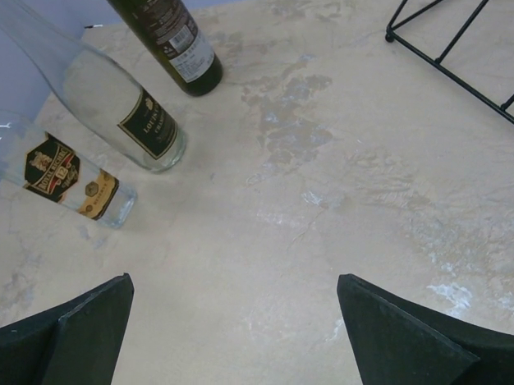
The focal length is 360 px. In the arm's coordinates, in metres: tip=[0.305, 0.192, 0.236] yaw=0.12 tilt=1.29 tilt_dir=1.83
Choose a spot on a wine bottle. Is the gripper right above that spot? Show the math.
Wine bottle: pixel (153, 11)
Spot straight below the gripper: (341, 342)
Error right in the image ≈ -0.132 m
Error up in the image ≈ 0.350 m
Image right, in the arm's axes = (cos(yaw), sin(yaw)) = (cos(0.12), sin(0.12)) = (0.993, 0.120)
Image up, in the arm's axes = (-sin(yaw), cos(yaw)) = (-0.120, 0.993)
Move = error right * image right + error up * image up = -0.132 * (0.993, 0.120) + 0.350 * (-0.120, 0.993) = (-0.173, 0.332) m
Target = tip + move = (0.305, 0.192) + (-0.173, 0.332) = (0.132, 0.524) m
Distance to move = sqrt((-0.173)^2 + 0.332^2) = 0.374 m
Lined up (within 0.02 m)? 0.374 >= 0.02, so no
